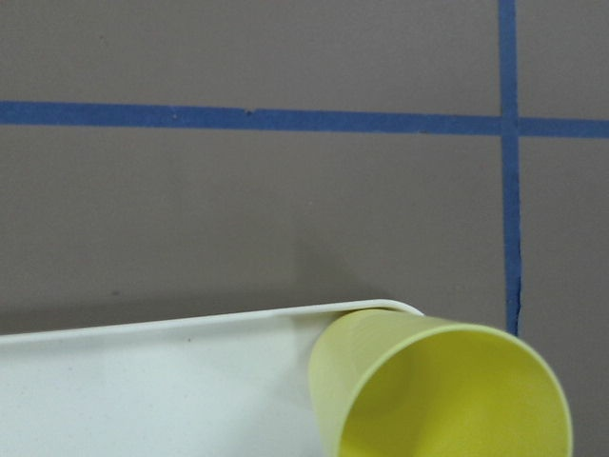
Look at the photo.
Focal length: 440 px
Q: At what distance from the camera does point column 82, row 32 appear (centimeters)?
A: About 18.7 centimeters
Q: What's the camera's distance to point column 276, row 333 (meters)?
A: About 0.201 meters
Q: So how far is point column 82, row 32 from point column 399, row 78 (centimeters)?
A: About 14.3 centimeters
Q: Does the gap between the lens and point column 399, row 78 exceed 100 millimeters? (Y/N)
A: Y
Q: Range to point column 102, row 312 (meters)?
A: About 0.189 meters
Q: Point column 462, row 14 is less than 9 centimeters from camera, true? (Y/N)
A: N
